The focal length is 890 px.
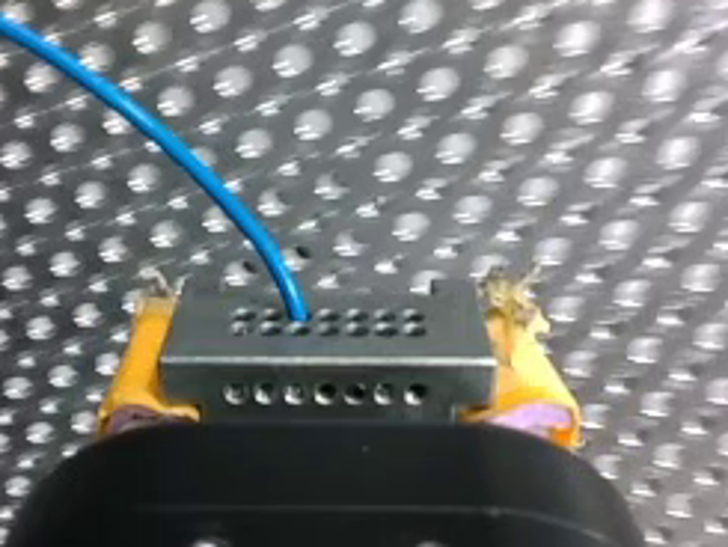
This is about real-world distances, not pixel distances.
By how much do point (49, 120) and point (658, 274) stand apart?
201mm

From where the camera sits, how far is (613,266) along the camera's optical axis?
0.285 m

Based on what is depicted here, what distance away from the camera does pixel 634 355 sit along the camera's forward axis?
0.966ft

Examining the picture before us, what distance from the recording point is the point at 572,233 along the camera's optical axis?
0.283 metres

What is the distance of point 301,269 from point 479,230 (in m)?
0.061

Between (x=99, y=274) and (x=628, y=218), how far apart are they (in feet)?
0.580

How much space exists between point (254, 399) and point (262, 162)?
18.3 cm

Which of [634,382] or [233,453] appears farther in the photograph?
[634,382]

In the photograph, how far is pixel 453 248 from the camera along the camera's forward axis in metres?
0.293

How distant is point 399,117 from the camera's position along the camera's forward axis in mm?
276

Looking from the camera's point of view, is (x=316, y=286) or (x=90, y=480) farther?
(x=316, y=286)

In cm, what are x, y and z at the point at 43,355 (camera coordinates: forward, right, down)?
(32.3, -11.8, 3.0)

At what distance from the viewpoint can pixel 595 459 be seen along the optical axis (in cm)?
31.1

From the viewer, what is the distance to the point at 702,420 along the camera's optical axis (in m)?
0.299

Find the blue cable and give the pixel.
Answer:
(69, 69)

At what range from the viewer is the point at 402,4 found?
10.35 inches

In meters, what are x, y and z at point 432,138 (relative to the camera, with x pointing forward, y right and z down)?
(0.277, 0.021, -0.042)
